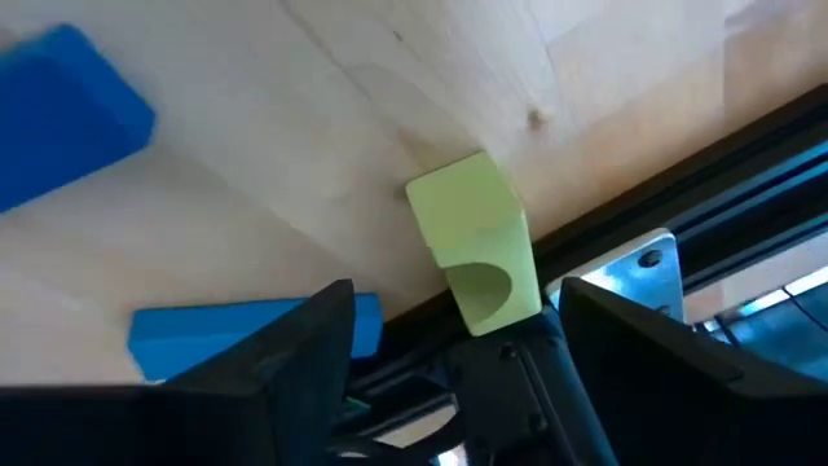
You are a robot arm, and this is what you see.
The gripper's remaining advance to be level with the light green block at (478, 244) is 1cm.
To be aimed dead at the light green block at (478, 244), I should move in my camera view up.
